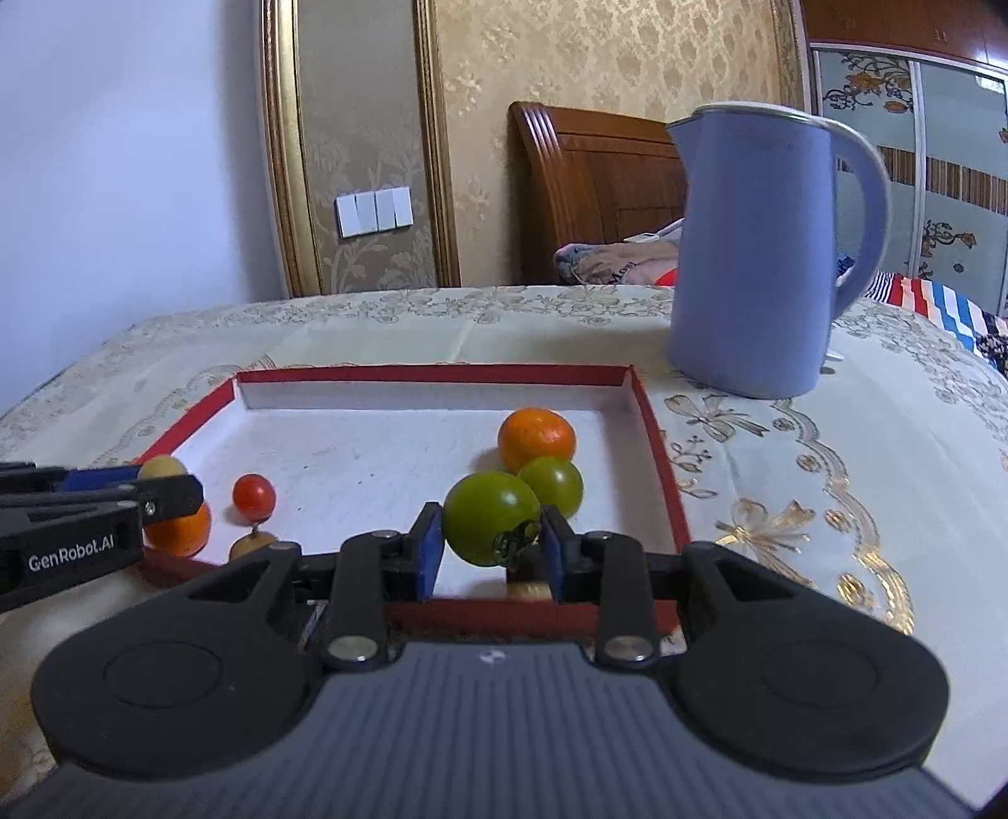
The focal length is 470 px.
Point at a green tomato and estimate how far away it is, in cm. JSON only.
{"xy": [488, 504], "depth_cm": 13.4}
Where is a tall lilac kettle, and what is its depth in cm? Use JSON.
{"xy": [757, 302], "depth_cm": 31.2}
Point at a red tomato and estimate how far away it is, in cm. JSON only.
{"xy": [253, 496], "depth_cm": 23.8}
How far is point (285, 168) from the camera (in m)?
0.799
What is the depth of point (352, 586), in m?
0.075
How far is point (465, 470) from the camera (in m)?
0.278
